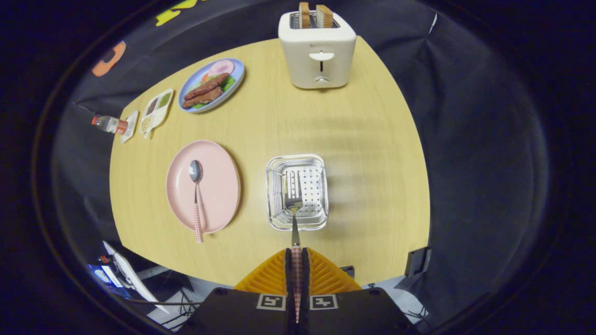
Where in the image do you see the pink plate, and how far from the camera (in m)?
[224, 187], 0.309 m

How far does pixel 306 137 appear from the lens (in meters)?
0.315

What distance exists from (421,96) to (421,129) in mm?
212

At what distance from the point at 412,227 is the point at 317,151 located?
0.880 feet

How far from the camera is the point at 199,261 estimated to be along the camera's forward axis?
0.297m

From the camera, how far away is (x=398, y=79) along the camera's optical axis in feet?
1.808

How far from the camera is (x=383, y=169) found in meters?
0.289

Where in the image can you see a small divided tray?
(155, 110)

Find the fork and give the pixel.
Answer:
(294, 205)

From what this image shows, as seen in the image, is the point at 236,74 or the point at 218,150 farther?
the point at 236,74

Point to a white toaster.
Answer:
[317,50]

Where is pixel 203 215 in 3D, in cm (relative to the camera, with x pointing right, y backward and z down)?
(-20.6, -30.2, 11.5)

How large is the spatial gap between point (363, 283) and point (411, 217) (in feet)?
0.637

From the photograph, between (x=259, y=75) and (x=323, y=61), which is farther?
(x=259, y=75)

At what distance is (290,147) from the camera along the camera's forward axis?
316 mm

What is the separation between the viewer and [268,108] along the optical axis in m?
0.335

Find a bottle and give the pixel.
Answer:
(110, 124)

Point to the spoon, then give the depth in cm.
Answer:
(196, 195), 30.6 cm

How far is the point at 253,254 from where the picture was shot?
0.956ft

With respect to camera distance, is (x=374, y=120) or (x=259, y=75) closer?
(x=374, y=120)

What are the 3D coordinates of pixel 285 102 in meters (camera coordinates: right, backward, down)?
(-0.027, -0.332, -0.160)

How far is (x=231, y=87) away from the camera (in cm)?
32.1

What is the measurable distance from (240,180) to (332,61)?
1.003 feet
